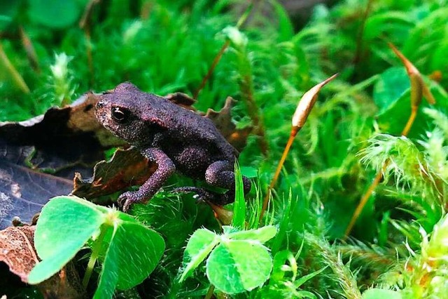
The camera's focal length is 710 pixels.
Q1. What's the spatial distance between the brown moss stalk at <414, 107> and pixel <365, 218>? Use cm. A rough figure will do. Return JSON.
A1. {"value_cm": 1}

Q2. what's the real distance pixel <355, 184> to the thin green stem at <94, 255>
Use cm. A rough figure will do. Return JSON.
A2. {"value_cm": 3}

Q3. So how far away from us is the thin green stem at <94, 255> in this picture? Use cm. A rough figure will do. Return JSON.
A3. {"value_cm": 5}

Q4. What's the z-distance of the brown moss stalk at <414, 107> from the camera? Use cm. A rough figure will do. Return JSON.
A4. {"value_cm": 7}

Q5. From the dark purple toad body at <169, 143>, how far is pixel <384, 231>? Use cm. A rough figure will do. Return JSON.
A5. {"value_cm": 2}

Q6. What's the depth to the dark purple toad body? Use cm. A rough figure will do. Return JSON.
A6. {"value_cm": 7}

